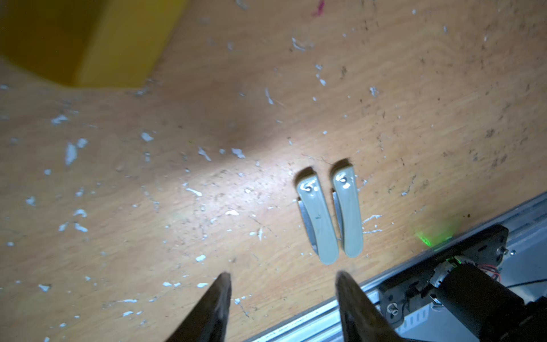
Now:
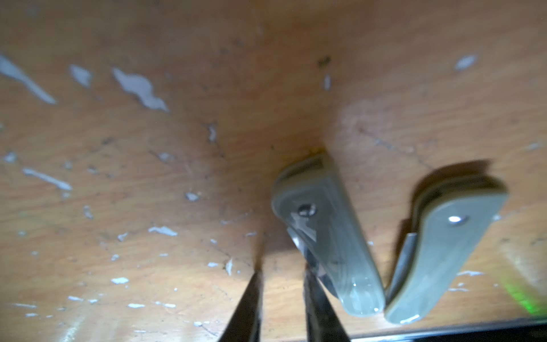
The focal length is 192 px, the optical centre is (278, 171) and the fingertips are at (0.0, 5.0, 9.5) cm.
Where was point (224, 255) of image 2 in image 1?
[258, 224]
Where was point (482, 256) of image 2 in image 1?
[373, 203]
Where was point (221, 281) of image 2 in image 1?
[255, 246]
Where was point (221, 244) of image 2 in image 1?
[257, 216]
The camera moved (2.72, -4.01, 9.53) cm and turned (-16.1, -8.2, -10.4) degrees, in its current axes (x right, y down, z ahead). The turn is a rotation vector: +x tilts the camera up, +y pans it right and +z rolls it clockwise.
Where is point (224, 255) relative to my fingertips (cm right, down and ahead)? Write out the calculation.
Match in image 1: (258, 224)
Lens distortion: small
Corrected for the turn = (258, 224) rotated by (16.1, 8.2, 10.4) degrees = (282, 167)
Disparity in y = 167 - 255 = -88 px
Pixels from centre = 167 - 171 = -4 px
Depth = (focal length · move down - pixels from centre · move ahead) / disparity = (192 · (-4.01) - (-4) · 9.53) / (-88) = (-769.92 - (-38.12)) / (-88) = -731.8 / (-88) = 8.3 cm
Right of the camera ≈ -2.3 cm
Down from the camera ≈ 3.4 cm
Offset = (right, down, depth) - fingertips = (-2.3, 3.4, 8.3) - (0.0, 5.0, 9.5) = (-2.3, -1.6, -1.2) cm
Between the fingers? no
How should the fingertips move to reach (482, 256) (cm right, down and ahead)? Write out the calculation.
Match in image 1: (373, 203)
Lens distortion: small
Corrected for the turn = (373, 203) rotated by (16.1, 8.2, 10.4) degrees = (405, 170)
Disparity in y = 170 - 256 = -86 px
Pixels from centre = 170 - 171 = -1 px
Depth = (focal length · move down - pixels from centre · move ahead) / disparity = (192 · (-4.01) - (-1) · 9.53) / (-86) = (-769.92 - (-9.53)) / (-86) = -760.39 / (-86) = 8.8 cm
Right of the camera ≈ 9.5 cm
Down from the camera ≈ 3.7 cm
Offset = (right, down, depth) - fingertips = (9.5, 3.7, 8.8) - (0.0, 5.0, 9.5) = (9.5, -1.3, -0.7) cm
Between the fingers? no
